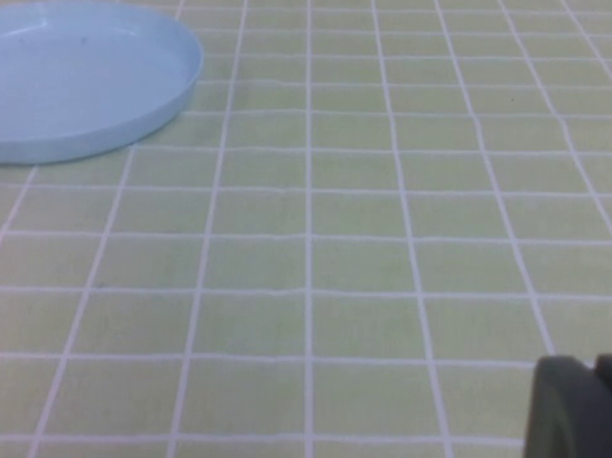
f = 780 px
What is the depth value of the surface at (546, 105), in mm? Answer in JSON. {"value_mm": 462}
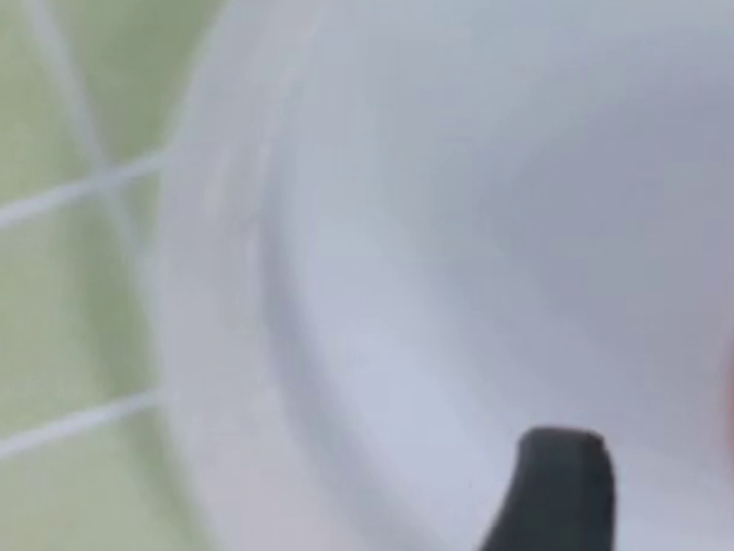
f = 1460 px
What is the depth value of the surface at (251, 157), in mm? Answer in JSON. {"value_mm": 247}
